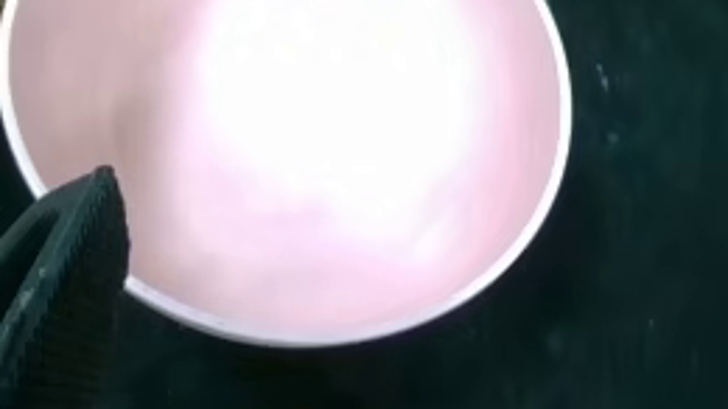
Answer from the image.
Prompt: How far away from the viewer does the point at (704, 357) sit? Report lengths in centimeters. Answer in JSON.
Response: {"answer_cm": 30.2}

Prompt: From the point at (105, 18), how far is the point at (704, 357)? Report lengths in centimeters. Answer in JSON.
Response: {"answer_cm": 22.0}

Prompt: How far does the point at (57, 85) sit from the point at (208, 343)? Report lengths in centimeters. Answer in JSON.
Response: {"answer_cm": 8.6}

Prompt: Say the depth of the point at (491, 270). Report lengths in centimeters. Answer in JSON.
Response: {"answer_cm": 22.6}

